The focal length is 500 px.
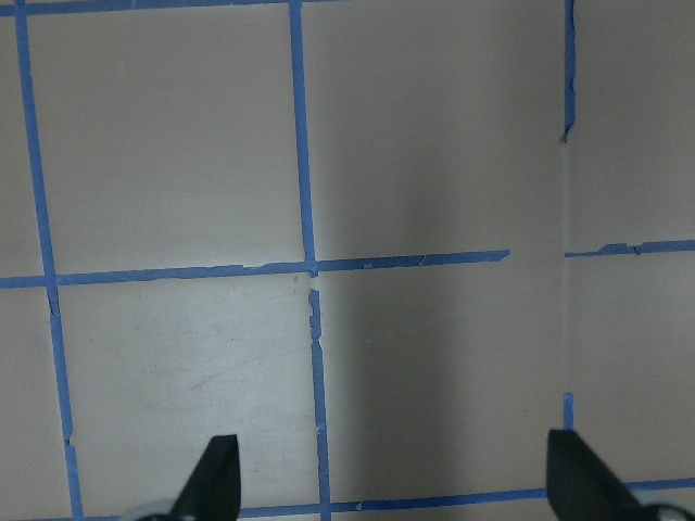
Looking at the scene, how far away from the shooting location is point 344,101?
454 mm

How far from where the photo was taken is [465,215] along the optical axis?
18.44 inches

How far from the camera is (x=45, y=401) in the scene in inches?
18.79

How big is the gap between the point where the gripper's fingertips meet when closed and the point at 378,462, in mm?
361

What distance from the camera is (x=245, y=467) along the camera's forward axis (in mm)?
490

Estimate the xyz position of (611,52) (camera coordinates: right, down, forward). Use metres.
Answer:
(0.237, -0.191, 0.455)

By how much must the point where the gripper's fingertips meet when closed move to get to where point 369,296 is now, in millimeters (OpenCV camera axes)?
(6, -25, 314)

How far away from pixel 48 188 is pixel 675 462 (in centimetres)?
65.8

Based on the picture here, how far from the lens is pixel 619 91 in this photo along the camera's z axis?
45.9cm

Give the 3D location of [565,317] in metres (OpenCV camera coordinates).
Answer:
(0.205, 0.052, 0.481)

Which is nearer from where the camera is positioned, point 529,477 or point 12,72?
point 12,72

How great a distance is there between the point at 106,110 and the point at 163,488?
36.1cm

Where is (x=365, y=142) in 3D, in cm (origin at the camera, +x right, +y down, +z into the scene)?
(1.3, -10.9, 45.9)

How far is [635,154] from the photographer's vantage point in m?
0.466

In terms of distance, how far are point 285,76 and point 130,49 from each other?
138 mm

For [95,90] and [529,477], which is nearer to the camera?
[95,90]

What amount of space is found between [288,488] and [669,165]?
18.74 inches

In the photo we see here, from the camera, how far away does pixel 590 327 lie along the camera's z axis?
0.483 metres

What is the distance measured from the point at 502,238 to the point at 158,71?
34.7 centimetres

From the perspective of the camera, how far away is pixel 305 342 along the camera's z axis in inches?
18.81

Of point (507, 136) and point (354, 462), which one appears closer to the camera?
point (507, 136)

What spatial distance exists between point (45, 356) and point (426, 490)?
0.388m

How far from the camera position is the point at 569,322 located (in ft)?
1.582

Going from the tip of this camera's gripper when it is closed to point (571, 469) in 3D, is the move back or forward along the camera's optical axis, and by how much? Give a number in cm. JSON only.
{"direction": "back", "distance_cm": 3.1}

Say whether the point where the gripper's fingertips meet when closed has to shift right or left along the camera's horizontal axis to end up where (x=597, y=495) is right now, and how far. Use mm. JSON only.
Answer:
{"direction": "right", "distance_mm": 44}
